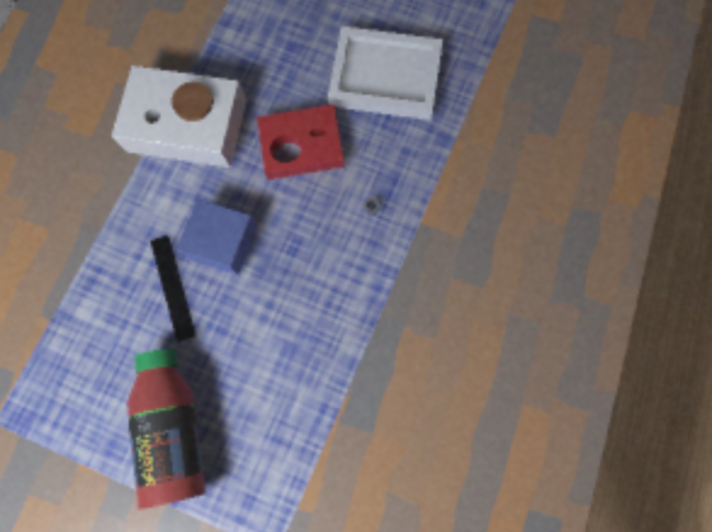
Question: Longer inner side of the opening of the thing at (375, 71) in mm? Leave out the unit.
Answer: 76

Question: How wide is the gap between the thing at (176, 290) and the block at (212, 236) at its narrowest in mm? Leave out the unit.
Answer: 9

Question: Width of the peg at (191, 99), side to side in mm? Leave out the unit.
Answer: 33

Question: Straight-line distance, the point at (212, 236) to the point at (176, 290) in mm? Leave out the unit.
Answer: 58

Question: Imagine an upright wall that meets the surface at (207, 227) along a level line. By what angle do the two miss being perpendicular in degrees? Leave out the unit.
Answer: 0

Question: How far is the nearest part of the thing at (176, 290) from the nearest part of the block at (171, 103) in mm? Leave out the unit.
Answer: 69

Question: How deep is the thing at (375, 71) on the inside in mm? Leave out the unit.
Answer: 8

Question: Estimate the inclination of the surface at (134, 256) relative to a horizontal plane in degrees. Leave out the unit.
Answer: 0

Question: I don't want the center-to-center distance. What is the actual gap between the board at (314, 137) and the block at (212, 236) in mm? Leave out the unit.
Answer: 41

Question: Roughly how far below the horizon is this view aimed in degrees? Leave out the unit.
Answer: 76

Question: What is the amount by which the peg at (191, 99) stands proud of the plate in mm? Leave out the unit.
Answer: 7

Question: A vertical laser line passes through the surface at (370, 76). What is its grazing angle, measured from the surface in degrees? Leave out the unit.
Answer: 90

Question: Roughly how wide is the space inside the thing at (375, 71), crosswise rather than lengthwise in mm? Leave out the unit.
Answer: 56

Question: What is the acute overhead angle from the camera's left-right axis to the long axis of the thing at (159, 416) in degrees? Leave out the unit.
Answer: 79

